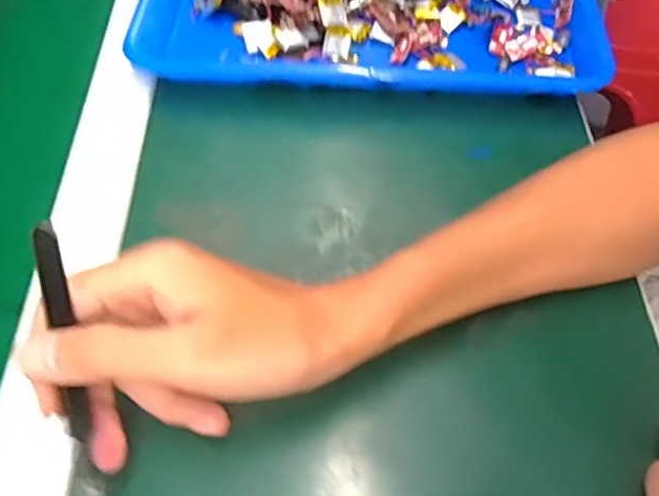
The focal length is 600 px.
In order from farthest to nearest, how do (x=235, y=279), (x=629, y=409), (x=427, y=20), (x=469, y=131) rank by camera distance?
(x=427, y=20) > (x=469, y=131) > (x=629, y=409) > (x=235, y=279)

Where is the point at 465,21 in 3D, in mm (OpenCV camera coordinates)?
(103, -171, 447)

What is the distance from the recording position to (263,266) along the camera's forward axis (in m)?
0.352

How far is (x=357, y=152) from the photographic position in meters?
0.396

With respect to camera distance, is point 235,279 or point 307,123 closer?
point 235,279

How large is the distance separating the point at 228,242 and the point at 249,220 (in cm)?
2.0

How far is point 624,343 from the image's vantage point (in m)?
0.314

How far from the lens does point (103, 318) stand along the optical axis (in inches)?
10.38

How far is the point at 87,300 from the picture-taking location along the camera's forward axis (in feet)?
0.854

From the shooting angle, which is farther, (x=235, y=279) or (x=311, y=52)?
(x=311, y=52)

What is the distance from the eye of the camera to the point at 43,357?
0.245 metres

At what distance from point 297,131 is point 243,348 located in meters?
0.201

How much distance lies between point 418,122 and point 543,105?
0.298ft

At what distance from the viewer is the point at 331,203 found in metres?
0.375

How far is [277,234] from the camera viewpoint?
0.365m

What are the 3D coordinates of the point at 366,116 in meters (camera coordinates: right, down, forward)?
(0.026, -0.090, 0.410)

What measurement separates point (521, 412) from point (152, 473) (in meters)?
0.179

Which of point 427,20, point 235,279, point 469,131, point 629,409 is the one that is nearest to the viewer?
point 235,279

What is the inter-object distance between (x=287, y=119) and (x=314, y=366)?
209 millimetres

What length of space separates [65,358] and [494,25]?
1.191ft

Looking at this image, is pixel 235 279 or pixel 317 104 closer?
pixel 235 279

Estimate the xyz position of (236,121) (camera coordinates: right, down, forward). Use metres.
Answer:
(-0.062, -0.086, 0.415)

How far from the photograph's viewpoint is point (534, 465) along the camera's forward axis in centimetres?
28.7
